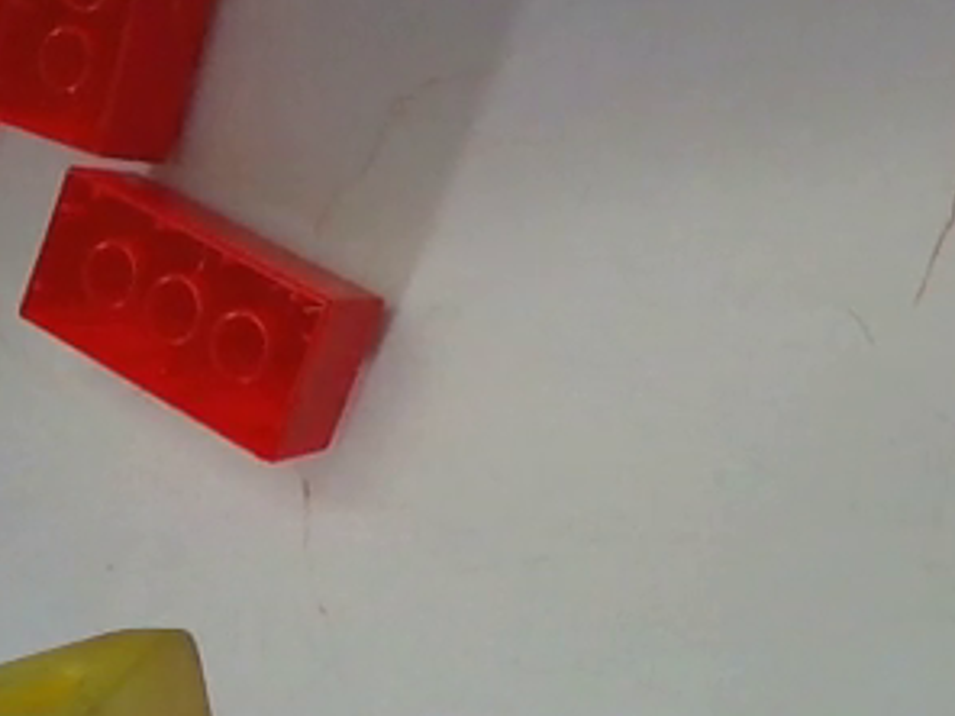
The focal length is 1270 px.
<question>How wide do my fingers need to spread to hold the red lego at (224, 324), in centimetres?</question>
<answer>3.4 centimetres</answer>
